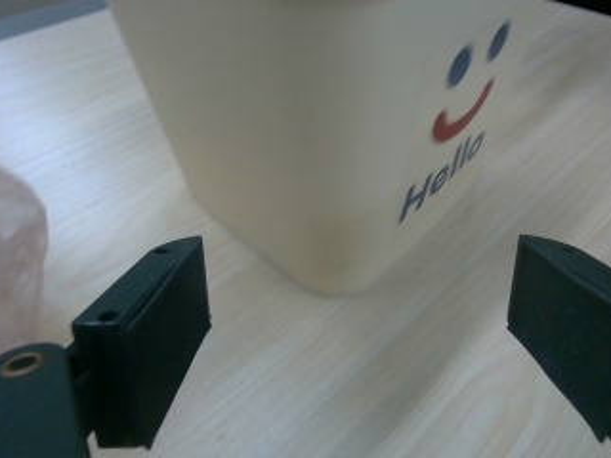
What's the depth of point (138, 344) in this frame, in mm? 67 millimetres
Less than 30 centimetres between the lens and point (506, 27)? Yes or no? yes
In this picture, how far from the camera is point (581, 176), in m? 0.252 metres
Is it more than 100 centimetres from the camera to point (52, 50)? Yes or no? no
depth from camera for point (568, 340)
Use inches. 2.9 inches
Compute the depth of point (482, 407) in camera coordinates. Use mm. 167 millimetres
